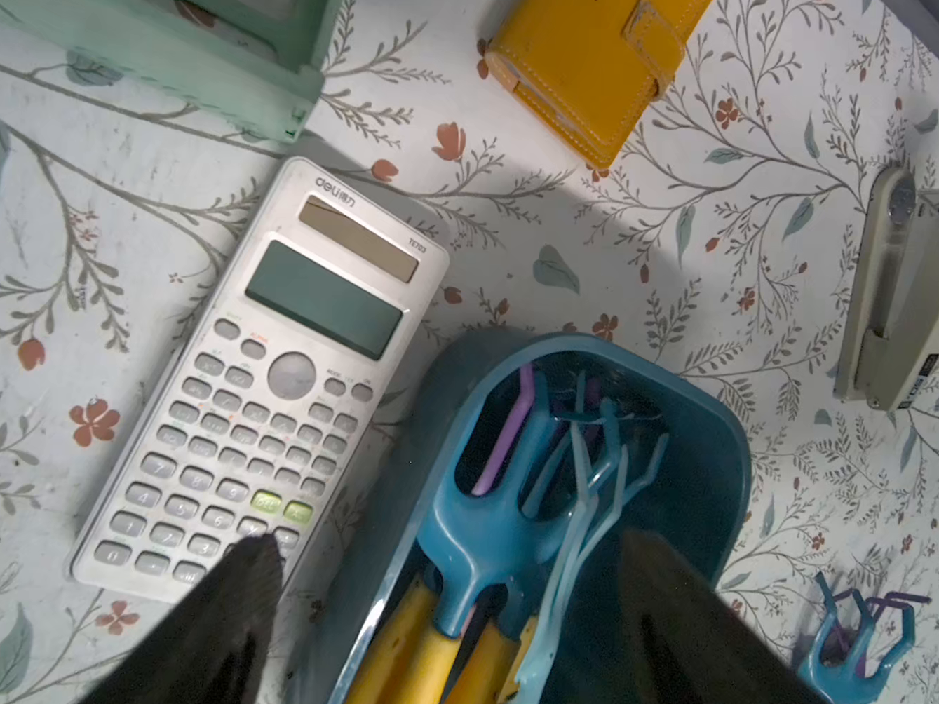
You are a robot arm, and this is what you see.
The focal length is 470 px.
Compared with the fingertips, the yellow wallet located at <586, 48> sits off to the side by 6.2 centimeters right.
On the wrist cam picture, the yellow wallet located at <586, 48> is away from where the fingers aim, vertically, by 8.4 centimeters up.
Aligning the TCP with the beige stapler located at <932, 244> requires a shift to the right.
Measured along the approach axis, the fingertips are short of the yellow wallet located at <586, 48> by 16.3 centimeters.
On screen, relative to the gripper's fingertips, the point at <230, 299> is higher.
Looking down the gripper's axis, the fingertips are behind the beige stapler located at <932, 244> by 20.9 centimeters.
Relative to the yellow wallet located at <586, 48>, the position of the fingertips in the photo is lower.
